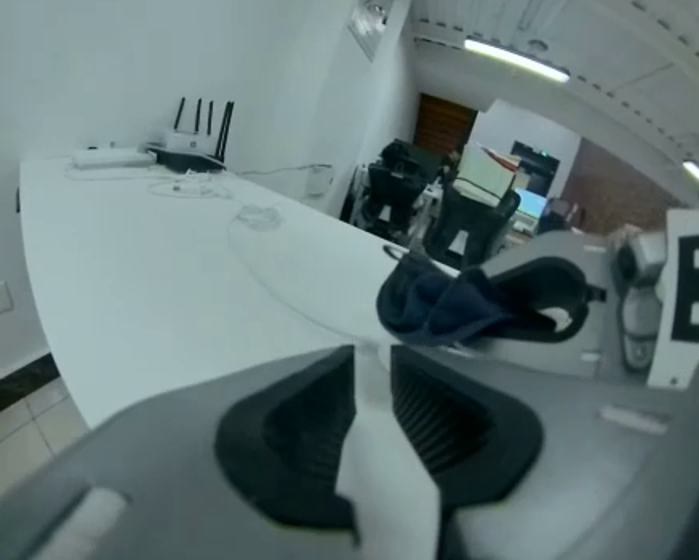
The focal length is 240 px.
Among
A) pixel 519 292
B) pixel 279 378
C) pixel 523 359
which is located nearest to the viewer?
pixel 279 378

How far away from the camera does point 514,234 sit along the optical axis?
5.763 feet

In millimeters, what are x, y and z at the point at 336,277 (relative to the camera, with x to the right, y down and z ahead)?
(-20, -3, 386)

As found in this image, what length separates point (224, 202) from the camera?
48.8 centimetres

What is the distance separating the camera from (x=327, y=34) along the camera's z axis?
2.579ft

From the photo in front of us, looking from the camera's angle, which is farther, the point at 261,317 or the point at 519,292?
the point at 261,317

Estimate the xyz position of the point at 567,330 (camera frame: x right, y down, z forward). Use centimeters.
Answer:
(12.3, 3.5, 11.1)

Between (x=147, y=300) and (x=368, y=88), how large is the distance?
1.810 metres

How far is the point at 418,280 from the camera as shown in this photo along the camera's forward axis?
0.155m

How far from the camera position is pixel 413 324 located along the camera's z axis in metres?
0.156

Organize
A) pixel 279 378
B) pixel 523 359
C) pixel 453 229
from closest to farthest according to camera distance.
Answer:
pixel 279 378 → pixel 523 359 → pixel 453 229

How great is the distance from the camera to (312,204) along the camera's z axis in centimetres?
148.7

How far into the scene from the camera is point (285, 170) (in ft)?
3.555

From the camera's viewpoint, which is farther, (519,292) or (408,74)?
(408,74)

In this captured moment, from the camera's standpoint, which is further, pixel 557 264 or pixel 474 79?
pixel 474 79

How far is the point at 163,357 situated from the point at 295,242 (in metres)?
0.302

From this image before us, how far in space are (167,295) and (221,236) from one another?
0.541 ft

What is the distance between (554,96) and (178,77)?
13.148ft

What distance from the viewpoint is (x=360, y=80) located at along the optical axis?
1.197 meters

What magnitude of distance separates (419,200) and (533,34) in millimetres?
2305

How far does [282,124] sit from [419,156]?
1.860 metres

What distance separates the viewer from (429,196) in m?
2.103

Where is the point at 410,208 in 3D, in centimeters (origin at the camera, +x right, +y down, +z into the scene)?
(54.0, -61.9, 201.0)
